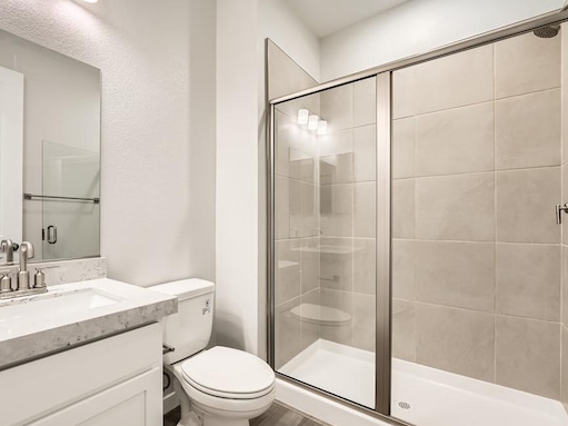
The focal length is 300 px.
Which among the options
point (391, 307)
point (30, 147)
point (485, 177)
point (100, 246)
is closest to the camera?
point (30, 147)

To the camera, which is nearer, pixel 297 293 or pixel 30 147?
pixel 30 147

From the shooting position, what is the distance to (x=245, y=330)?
6.05 ft

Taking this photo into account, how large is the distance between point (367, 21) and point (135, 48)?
177 cm

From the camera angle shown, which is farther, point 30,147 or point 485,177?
point 485,177

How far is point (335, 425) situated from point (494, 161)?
174cm

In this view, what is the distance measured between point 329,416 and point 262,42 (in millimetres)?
2187

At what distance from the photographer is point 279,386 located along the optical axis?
5.87 feet

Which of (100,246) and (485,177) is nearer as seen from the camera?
(100,246)

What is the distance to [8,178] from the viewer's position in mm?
1046

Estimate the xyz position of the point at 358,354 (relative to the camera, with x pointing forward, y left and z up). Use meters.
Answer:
(1.97, -0.48, -0.92)

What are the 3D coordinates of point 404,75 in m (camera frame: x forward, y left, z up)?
(1.89, -0.71, 0.82)

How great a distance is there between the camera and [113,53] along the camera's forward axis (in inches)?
55.1

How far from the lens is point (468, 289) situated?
1957mm

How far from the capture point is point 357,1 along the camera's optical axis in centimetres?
221

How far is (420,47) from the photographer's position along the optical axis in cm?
222

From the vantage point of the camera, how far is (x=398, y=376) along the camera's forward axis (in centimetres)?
205

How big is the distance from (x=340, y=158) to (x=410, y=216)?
624mm

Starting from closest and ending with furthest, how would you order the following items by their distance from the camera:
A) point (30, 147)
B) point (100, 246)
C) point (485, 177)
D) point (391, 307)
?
point (30, 147)
point (100, 246)
point (391, 307)
point (485, 177)

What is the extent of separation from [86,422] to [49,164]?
96 centimetres

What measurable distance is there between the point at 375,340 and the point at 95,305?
4.55 feet

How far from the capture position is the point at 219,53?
1968 millimetres

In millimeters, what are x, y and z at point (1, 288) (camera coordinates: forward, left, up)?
(973, 991, -265)
